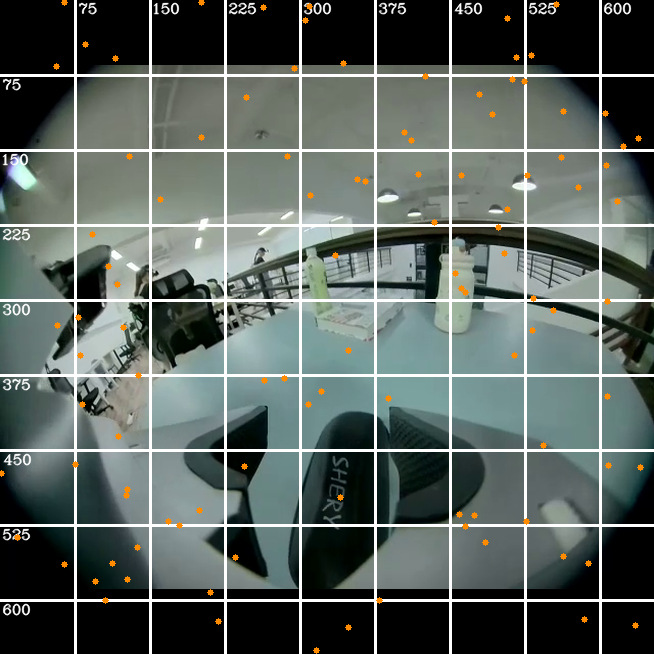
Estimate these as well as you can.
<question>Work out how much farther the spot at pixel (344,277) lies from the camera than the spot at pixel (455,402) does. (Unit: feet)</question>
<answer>17.7 ft.</answer>
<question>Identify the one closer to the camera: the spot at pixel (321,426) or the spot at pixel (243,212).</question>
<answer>The spot at pixel (321,426).</answer>
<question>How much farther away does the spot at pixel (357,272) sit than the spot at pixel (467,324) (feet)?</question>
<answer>18.2 ft.</answer>
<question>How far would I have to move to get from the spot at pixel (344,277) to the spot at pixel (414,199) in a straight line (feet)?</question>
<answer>14.7 ft.</answer>
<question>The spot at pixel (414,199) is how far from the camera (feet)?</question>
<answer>15.0 ft.</answer>
